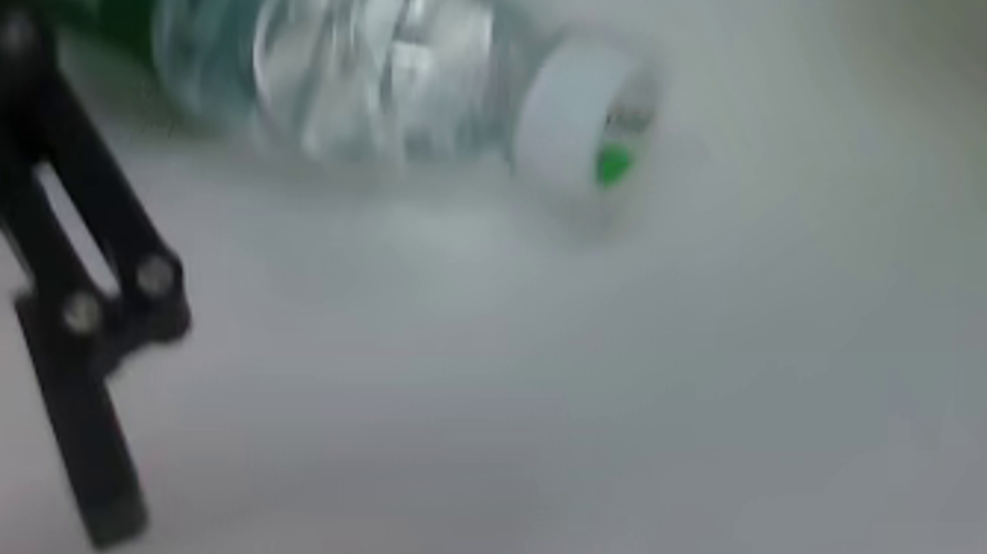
Suppose the image were accidentally flipped horizontally. Would the bottle at pixel column 301, row 13 then show up to the left or right of the white cap at pixel column 590, row 107? Answer: right
If the white cap at pixel column 590, row 107 and the bottle at pixel column 301, row 13 were each laid flat in a case, which would need the longer case, the bottle at pixel column 301, row 13 or the white cap at pixel column 590, row 107? Answer: the bottle
To drag a selection box from the center of the white cap at pixel column 590, row 107 to the center of the bottle at pixel column 301, row 13 in top-origin pixel coordinates, would the y displacement be positive or negative? Answer: negative
Photographed from the same distance, which would take up fewer pixels in the image, the bottle at pixel column 301, row 13 or the white cap at pixel column 590, row 107? Answer: the white cap
To have a horizontal scan of the image reach the white cap at pixel column 590, row 107 before the bottle at pixel column 301, row 13, should it begin at the right or left edge? Answer: right
